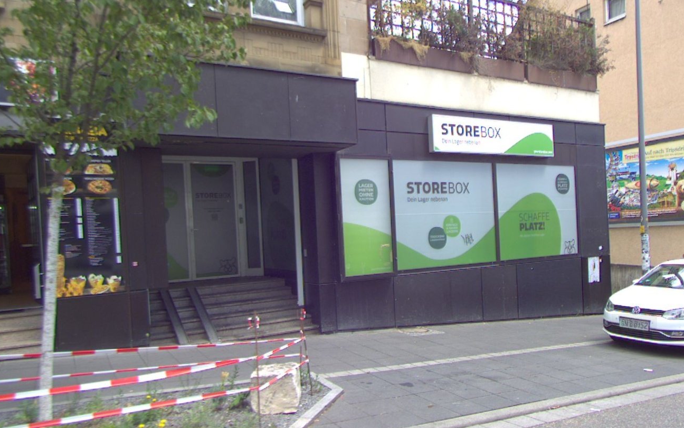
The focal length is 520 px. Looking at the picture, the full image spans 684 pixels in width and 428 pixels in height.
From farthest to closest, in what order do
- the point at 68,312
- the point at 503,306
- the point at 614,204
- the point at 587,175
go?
1. the point at 614,204
2. the point at 587,175
3. the point at 503,306
4. the point at 68,312

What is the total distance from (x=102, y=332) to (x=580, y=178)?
10897mm

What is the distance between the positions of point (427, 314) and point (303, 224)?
9.87ft

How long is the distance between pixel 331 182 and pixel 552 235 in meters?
6.03

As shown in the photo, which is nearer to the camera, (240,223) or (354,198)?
(354,198)

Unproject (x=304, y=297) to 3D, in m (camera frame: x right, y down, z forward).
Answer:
(-0.69, 1.50, 9.65)

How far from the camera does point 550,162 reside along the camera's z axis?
39.9 feet

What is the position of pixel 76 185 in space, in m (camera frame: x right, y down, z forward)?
(-3.66, -0.37, 7.35)

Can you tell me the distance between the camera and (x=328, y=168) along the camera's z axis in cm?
921

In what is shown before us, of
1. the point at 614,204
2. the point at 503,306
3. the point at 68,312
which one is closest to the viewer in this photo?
the point at 68,312

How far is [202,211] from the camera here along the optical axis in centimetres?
1133

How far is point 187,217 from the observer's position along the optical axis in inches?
439

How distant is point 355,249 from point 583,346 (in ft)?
13.4

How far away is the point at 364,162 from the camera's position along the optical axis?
377 inches

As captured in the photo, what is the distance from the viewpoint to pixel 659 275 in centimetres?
973

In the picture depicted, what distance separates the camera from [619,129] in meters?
19.2

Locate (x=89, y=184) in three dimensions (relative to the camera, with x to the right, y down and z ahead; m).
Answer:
(-3.52, -0.39, 7.45)

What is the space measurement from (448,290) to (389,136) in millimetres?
3221

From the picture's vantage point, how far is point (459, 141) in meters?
10.6

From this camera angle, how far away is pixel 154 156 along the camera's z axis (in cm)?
786

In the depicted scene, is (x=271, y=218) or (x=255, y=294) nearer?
(x=255, y=294)

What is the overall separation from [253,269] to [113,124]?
7.72m

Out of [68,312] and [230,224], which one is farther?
[230,224]
